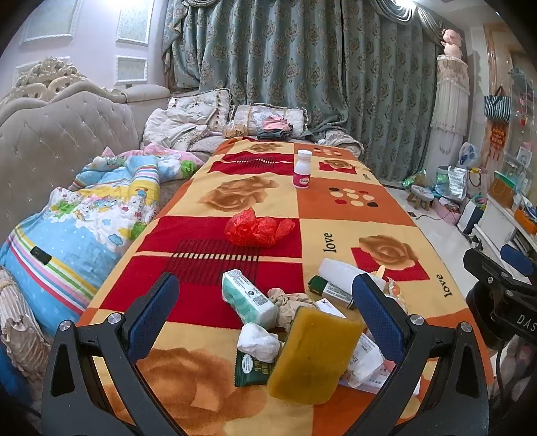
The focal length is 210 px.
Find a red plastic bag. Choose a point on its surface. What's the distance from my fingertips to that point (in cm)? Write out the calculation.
Where the fingertips would meet: at (265, 273), depth ≈ 13.1 cm
Red plastic bag: at (257, 230), depth ≈ 34.1 cm
Ahead = object depth − fingertip depth = 34.1 − 13.1 = 21.0 cm
Right of the fingertips ≈ -1.4 cm
Down from the fingertips ≈ -1.7 cm
Total distance = √(ahead² + right² + down²) = √(21.0² + (-1.4)² + (-1.7)²) = 21.1 cm
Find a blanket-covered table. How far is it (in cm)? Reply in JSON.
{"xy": [349, 211], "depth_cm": 48.0}
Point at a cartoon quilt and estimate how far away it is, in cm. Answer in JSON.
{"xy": [97, 208], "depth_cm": 58.4}
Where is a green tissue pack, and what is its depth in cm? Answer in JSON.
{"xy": [247, 298], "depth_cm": 21.1}
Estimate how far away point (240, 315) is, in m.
0.222
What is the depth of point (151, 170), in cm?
74.1
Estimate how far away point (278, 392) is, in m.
0.138
